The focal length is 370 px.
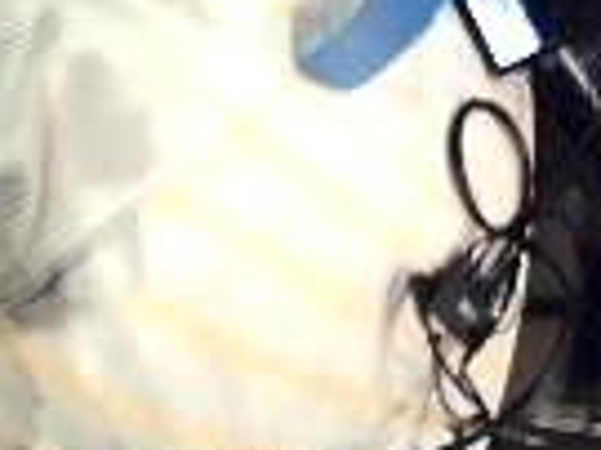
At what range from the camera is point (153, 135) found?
199 millimetres

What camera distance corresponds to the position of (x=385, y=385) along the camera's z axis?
28.1cm

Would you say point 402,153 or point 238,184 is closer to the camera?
point 238,184

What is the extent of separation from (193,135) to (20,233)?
0.391ft

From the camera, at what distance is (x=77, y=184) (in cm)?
17.3

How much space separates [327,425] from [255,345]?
3.62 inches

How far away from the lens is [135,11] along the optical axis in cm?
19.4

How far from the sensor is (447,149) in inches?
13.13

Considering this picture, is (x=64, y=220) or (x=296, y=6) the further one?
(x=296, y=6)

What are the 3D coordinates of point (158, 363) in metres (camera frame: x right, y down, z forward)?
(-0.081, 0.087, 0.203)

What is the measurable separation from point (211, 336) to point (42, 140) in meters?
0.152

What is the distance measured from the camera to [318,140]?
0.868 feet

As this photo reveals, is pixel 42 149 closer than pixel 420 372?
Yes

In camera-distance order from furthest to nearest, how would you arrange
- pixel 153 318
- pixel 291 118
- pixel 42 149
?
pixel 291 118 → pixel 153 318 → pixel 42 149

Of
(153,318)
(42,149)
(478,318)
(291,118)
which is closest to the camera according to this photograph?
(42,149)

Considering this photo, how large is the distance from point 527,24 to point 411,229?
27.9 cm

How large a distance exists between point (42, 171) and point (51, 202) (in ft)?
0.059

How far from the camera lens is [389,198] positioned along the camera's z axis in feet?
0.961

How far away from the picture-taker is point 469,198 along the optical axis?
33.4cm

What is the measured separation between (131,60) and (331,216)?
17.3 centimetres

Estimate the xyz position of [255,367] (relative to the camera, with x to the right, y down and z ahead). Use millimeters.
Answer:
(-27, 95, 232)

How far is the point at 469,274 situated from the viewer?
31.8 cm

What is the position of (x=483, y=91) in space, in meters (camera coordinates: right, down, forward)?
(0.221, -0.144, 0.380)
